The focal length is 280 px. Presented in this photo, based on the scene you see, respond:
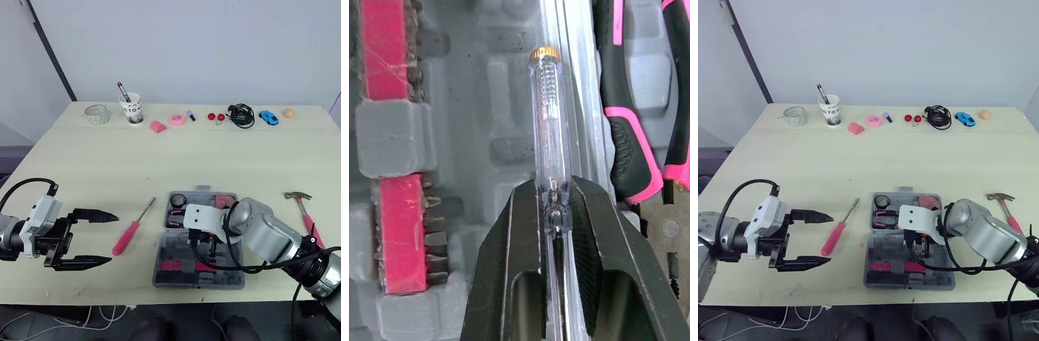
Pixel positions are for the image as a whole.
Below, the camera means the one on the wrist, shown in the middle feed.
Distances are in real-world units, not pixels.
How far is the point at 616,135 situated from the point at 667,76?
0.140 feet

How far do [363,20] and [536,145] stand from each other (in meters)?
0.08

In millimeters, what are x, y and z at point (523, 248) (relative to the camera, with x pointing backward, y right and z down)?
(-63, 1, 18)

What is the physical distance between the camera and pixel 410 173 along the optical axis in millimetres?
109

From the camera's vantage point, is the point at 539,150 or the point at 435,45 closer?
the point at 539,150

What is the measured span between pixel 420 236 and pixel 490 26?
0.317 feet

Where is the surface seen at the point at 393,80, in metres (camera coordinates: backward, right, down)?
(-0.108, -0.049, -0.035)

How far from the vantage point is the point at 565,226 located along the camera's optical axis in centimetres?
9.6

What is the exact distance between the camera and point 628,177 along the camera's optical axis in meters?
0.12

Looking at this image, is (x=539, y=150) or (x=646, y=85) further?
(x=646, y=85)

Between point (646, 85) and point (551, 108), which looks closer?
point (551, 108)

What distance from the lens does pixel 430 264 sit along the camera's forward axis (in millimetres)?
112

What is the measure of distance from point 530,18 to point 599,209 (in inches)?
3.90

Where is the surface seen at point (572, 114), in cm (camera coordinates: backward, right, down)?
(-11.4, 2.2, -2.3)

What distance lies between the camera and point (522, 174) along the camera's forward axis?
124 mm

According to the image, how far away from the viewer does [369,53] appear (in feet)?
0.35

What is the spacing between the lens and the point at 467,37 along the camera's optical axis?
0.12 m

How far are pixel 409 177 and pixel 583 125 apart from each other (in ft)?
0.24

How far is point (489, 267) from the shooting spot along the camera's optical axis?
2.42 inches

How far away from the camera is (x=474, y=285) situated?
0.194 ft
